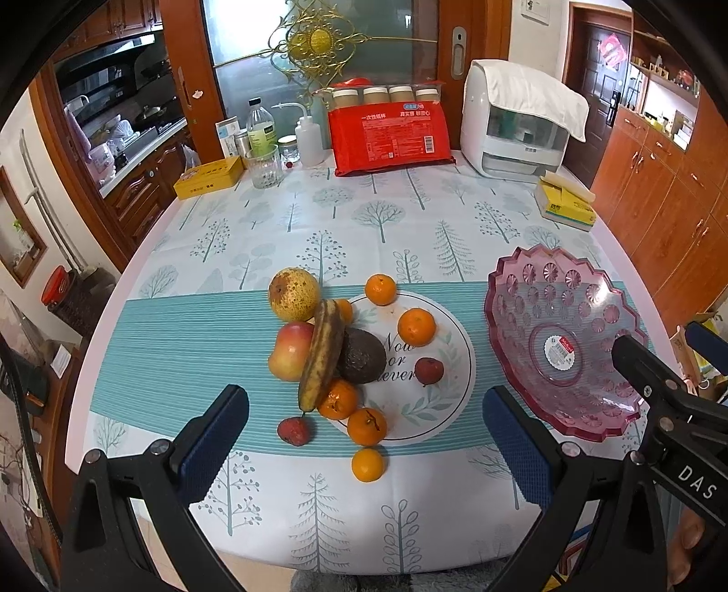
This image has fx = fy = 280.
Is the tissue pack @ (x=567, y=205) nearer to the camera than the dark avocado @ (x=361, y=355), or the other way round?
dark avocado
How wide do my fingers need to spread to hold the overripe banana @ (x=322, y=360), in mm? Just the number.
28
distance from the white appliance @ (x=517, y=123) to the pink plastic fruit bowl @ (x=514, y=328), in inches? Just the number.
19.0
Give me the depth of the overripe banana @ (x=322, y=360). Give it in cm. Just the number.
24.8
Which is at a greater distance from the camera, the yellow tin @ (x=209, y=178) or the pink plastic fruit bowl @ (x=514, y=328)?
yellow tin
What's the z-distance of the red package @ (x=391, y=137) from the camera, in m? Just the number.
0.529
